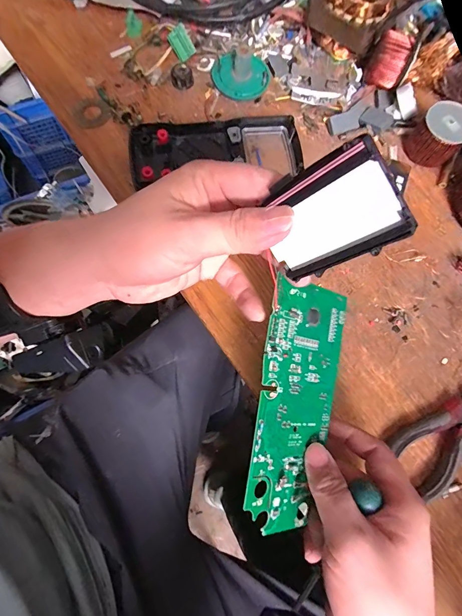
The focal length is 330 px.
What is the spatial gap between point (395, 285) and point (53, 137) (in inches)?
39.63

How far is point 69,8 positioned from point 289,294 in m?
0.508

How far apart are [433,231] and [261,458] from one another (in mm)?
302

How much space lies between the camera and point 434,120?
0.341 m

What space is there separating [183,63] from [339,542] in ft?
1.608

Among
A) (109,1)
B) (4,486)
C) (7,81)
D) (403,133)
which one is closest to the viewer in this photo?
(4,486)

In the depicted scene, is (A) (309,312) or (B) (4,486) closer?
(A) (309,312)

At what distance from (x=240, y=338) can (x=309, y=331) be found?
9.4cm

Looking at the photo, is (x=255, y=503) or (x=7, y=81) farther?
(x=7, y=81)

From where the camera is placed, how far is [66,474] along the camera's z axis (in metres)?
0.387

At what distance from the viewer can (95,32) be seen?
1.376ft

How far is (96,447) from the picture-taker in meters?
0.402

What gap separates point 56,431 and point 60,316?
0.786ft

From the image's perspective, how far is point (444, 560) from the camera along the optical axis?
0.263 metres

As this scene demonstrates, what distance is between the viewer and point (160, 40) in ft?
1.372

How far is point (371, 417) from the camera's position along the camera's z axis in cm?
29.5

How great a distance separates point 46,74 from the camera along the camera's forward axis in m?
0.415

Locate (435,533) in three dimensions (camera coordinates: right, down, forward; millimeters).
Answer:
(167, 183, 268)

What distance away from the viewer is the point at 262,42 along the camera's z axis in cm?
41.6

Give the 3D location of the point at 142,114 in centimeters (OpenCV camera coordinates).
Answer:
(-10.3, -22.6, 38.5)

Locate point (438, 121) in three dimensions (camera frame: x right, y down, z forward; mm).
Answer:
(214, -193, 340)

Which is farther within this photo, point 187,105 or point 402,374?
point 187,105

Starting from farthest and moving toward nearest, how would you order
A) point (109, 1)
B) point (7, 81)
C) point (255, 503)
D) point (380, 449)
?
point (7, 81), point (109, 1), point (380, 449), point (255, 503)
